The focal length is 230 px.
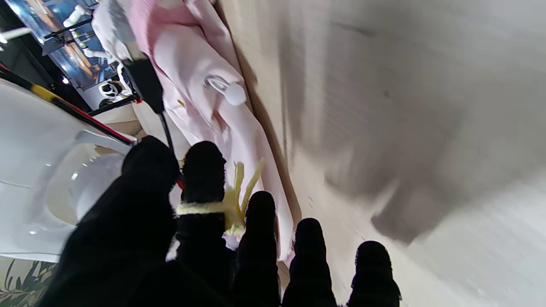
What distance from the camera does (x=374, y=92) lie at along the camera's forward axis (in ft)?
0.34

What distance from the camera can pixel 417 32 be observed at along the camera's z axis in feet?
0.26

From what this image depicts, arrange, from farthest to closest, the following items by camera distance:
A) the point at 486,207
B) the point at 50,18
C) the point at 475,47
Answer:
the point at 50,18 > the point at 486,207 > the point at 475,47

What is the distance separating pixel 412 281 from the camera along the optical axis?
154 millimetres

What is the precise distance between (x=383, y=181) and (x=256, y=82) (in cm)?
13.1

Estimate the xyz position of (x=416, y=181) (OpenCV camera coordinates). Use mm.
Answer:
(74, 11, 110)

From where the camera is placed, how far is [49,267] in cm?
57.9

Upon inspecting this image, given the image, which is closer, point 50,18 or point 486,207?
point 486,207

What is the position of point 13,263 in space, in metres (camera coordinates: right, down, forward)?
(-0.641, 0.274, 0.586)

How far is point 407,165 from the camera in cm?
11.0

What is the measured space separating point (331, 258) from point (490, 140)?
0.23m

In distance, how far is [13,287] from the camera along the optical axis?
0.56 metres

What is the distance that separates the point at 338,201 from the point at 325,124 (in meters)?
0.07

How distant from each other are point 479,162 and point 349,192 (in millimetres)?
89

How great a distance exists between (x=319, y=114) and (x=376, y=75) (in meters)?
0.05

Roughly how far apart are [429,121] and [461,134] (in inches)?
0.45

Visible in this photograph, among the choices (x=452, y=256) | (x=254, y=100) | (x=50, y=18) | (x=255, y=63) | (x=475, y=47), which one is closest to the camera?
(x=475, y=47)

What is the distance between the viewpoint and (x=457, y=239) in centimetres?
10.7

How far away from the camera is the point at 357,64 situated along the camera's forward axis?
0.10m

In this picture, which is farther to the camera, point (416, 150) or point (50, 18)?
point (50, 18)

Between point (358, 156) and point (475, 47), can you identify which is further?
point (358, 156)

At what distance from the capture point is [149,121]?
0.93 metres

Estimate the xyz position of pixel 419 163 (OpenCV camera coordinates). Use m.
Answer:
(0.071, 0.002, 0.103)
